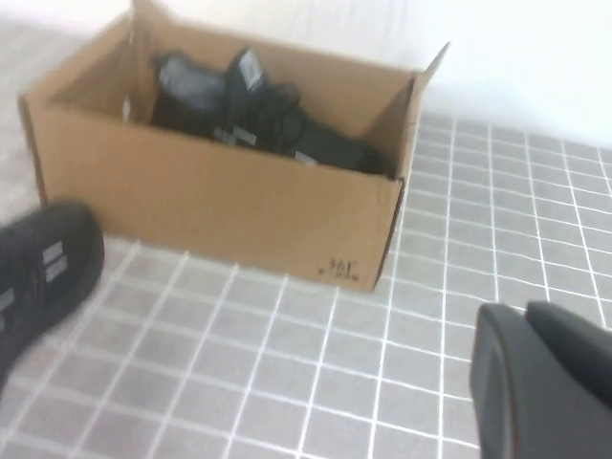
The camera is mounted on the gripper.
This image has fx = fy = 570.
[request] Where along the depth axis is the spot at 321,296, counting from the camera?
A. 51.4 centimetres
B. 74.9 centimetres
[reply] A
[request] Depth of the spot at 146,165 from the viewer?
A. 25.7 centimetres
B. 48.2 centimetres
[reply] B
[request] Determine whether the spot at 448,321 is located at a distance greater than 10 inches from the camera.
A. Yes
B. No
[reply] A
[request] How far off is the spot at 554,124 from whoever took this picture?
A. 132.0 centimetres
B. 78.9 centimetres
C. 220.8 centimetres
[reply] B
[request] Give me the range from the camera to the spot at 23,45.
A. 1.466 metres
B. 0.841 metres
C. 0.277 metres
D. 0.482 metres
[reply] B
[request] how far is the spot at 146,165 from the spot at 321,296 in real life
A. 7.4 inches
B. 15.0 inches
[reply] A
